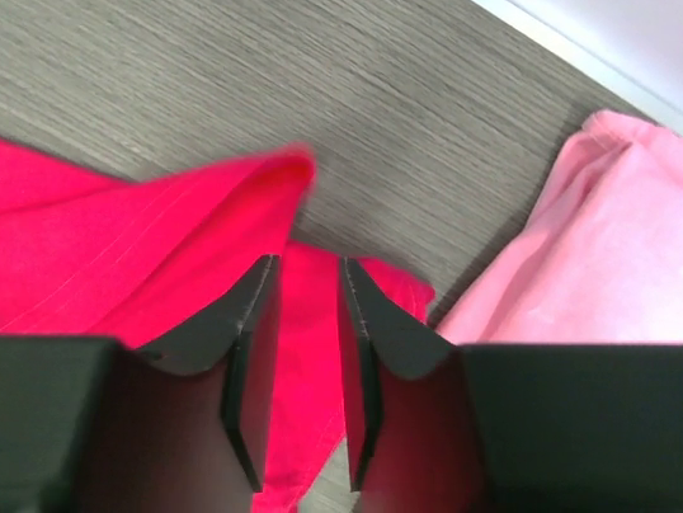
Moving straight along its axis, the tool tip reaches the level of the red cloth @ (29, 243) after 1.8 inches.
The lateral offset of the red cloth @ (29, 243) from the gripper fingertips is 4.9 inches to the left.
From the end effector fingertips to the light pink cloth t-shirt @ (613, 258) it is 5.3 inches.
